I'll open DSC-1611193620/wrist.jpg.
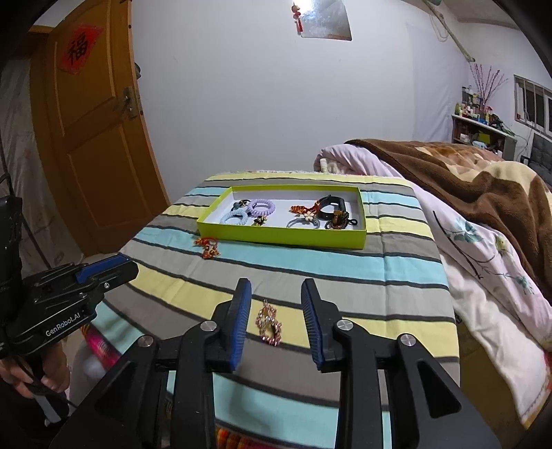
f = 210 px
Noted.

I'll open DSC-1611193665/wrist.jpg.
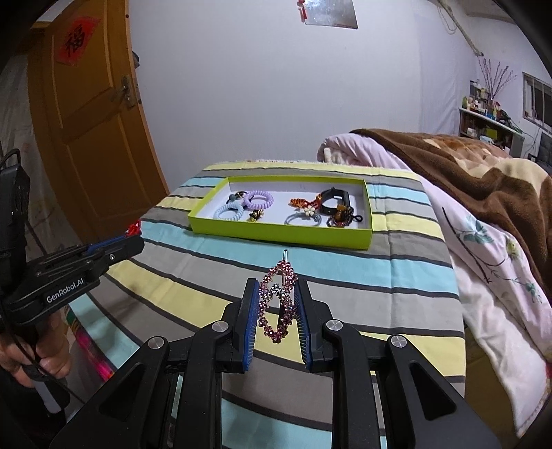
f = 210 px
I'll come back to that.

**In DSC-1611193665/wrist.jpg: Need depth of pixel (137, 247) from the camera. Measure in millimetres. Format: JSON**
{"answer_mm": 168}

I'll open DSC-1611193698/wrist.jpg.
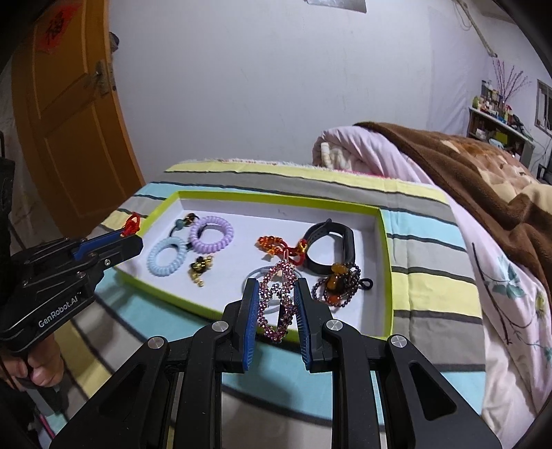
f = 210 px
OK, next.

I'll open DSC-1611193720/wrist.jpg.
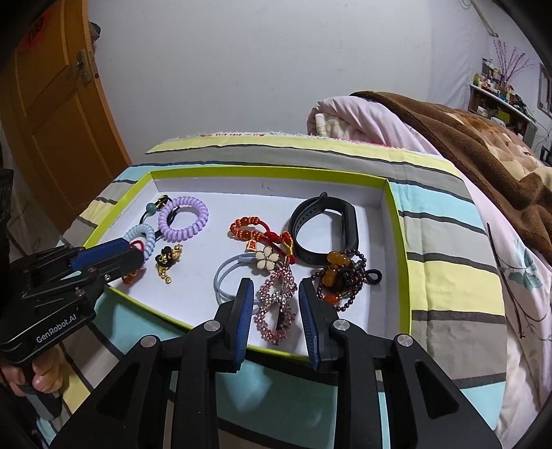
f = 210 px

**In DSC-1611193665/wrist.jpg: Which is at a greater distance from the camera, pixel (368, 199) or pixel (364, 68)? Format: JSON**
{"answer": "pixel (364, 68)"}

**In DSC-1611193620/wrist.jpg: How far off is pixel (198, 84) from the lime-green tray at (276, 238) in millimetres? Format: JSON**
{"answer_mm": 1286}

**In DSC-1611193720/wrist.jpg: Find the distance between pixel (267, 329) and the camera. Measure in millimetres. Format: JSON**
{"answer_mm": 125}

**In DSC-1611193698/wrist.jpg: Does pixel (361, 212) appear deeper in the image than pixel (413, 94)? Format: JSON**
{"answer": false}

